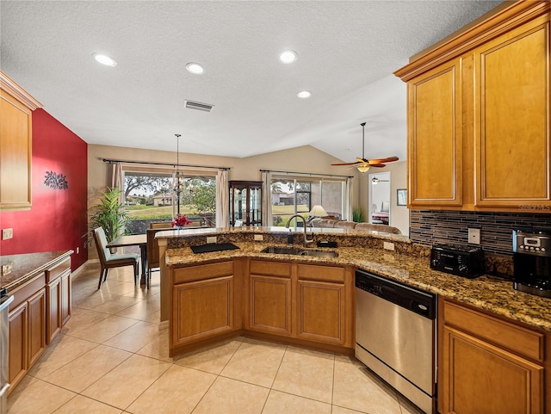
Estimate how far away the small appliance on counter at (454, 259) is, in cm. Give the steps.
Endpoints: (430, 260), (485, 263)
Physical size ≈ 38.0 cm
Size in pixels = √((485 - 430)² + (263 - 260)²) = 55 px
Focal length ≈ 240 px
Depth = focal length · physical size / size in pixels = 240 · 38.0 / 55 = 165.8 cm
